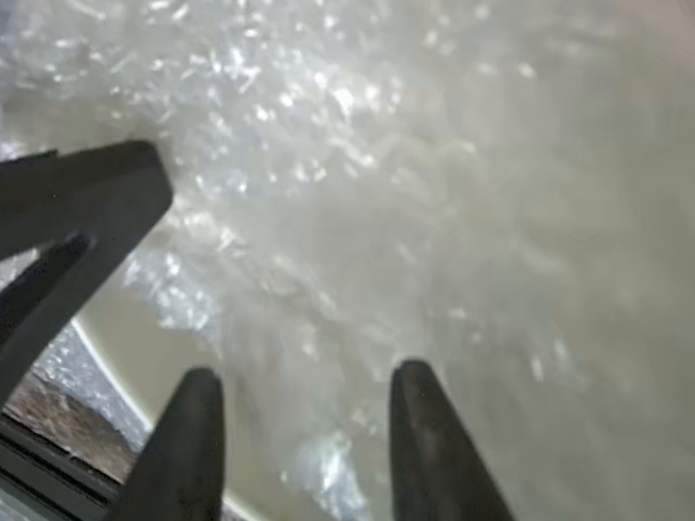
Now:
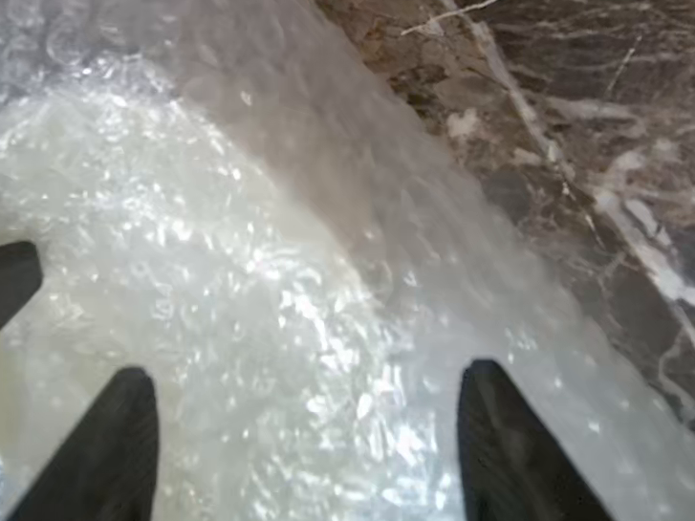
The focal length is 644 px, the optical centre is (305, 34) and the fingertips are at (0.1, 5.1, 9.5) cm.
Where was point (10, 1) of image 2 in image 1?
out of view
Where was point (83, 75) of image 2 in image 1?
out of view
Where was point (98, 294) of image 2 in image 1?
[254, 215]
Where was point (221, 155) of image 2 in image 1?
out of view
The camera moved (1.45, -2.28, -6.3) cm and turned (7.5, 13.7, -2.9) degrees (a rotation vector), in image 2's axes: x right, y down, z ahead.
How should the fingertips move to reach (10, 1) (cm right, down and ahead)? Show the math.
Match in image 1: out of view, so can't triangulate
Estimated depth ~ 12.8 cm
Right of the camera = (x - centre x) * depth / focal length = (10 - 305) * 12.8 / 644 = -5.9 cm
Down from the camera = (y - centre y) * depth / focal length = (1 - 34) * 12.8 / 644 = -0.7 cm
Offset = (right, down, depth) - fingertips = (-5.9, -0.7, 12.8) - (0.1, 5.1, 9.5) = (-6.0, -5.8, 3.3) cm
Between the fingers? no
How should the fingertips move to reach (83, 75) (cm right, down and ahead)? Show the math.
Match in image 1: out of view, so can't triangulate
Estimated depth ~ 12.8 cm
Right of the camera = (x - centre x) * depth / focal length = (83 - 305) * 12.8 / 644 = -4.4 cm
Down from the camera = (y - centre y) * depth / focal length = (75 - 34) * 12.8 / 644 = 0.8 cm
Offset = (right, down, depth) - fingertips = (-4.4, 0.8, 12.8) - (0.1, 5.1, 9.5) = (-4.5, -4.3, 3.3) cm
Between the fingers? no
